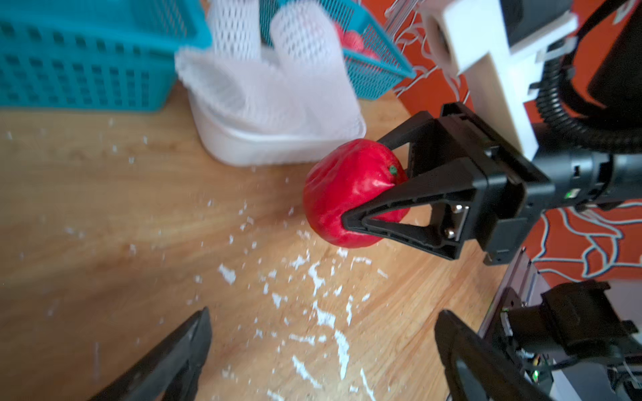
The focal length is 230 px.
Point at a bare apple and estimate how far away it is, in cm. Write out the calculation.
Position in the image: (333, 197)
Edges: (329, 242), (373, 141)
Size in pixels = √((373 - 329)² + (242 - 141)²) = 110 px
Actual size ≈ 8.4 cm
Depth = focal length × actual size / size in pixels = 230 × 8.4 / 110 = 17.6 cm
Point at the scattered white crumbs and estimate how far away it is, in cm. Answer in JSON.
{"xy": [320, 284], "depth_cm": 25.7}
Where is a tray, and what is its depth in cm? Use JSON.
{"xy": [263, 149], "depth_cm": 25.7}
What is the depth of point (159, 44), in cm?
17.5
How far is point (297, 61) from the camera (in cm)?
25.9
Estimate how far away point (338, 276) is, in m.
0.274
